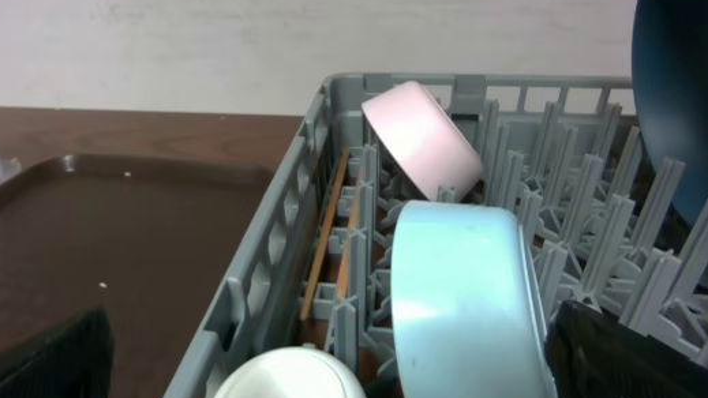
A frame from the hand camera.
Q1. Which would the camera see as farther away: the spot at pixel (113, 188) or the spot at pixel (208, 296)?
A1. the spot at pixel (113, 188)

Q2. Estimate how far from the lens the spot at pixel (150, 278) is.
A2. 0.344 m

Q3. What's the depth to the spot at pixel (688, 210)?
A3. 0.324 m

